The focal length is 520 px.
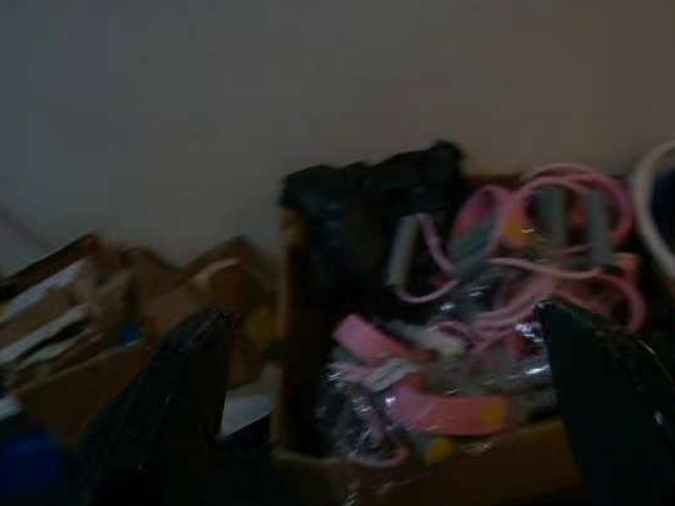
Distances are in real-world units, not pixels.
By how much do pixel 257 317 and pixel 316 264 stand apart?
240 mm

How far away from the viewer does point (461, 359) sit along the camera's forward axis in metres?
0.62

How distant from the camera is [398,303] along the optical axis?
700 mm

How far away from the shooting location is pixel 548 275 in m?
0.61

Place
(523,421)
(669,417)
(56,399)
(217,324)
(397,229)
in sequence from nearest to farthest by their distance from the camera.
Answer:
(669,417)
(217,324)
(523,421)
(397,229)
(56,399)

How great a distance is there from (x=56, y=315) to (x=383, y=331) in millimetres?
566

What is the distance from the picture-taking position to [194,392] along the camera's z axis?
0.271 feet

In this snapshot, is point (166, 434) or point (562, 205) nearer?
point (166, 434)

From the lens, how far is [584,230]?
640 mm

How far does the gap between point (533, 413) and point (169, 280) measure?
0.68m

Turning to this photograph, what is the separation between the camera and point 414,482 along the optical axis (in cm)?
59.3

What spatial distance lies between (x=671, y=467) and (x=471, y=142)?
77.4 cm

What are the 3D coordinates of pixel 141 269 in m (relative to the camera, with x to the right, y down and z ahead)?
(-0.363, 0.031, 0.978)

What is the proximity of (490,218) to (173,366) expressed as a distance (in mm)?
608

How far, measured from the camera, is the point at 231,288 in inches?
36.05

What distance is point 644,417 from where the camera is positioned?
0.235 feet

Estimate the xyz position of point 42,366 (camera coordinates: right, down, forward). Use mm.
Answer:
(-507, 196, 907)

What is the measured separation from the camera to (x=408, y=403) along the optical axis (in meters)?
0.55

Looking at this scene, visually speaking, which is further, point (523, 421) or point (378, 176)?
point (378, 176)

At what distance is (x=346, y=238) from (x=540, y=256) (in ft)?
0.85

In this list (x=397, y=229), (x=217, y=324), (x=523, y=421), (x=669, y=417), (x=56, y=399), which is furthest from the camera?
(x=56, y=399)

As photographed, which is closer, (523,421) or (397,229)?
(523,421)

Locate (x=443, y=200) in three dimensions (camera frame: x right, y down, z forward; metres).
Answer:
(0.151, -0.074, 0.728)
